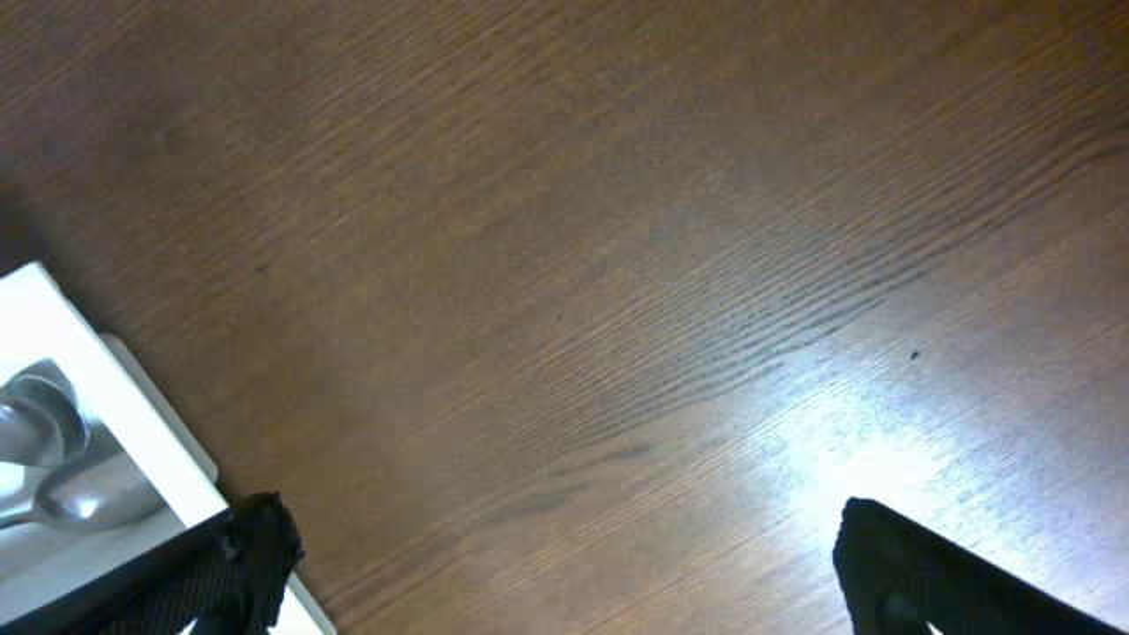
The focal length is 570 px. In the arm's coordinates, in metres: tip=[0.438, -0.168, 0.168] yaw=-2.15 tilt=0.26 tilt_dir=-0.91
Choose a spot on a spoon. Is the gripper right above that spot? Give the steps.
Spoon: pixel (44, 433)
Where the gripper would land: (528, 323)
Offset right in the image ≈ -0.205 m
Offset up in the image ≈ -0.042 m
Image right, in the arm's axes = (cos(yaw), sin(yaw)) = (cos(-2.15), sin(-2.15)) = (-0.547, -0.837)
Image up, in the arm's axes = (-sin(yaw), cos(yaw)) = (0.837, -0.547)
Move = offset right * image right + offset up * image up = -0.205 * (-0.547, -0.837) + (-0.042) * (0.837, -0.547) = (0.077, 0.195) m
Goal = tip + move = (0.438, -0.168) + (0.077, 0.195) = (0.515, 0.027) m
Length of the move = sqrt(0.077^2 + 0.195^2) = 0.210 m
Lined up (within 0.02 m)? 0.210 >= 0.02, so no
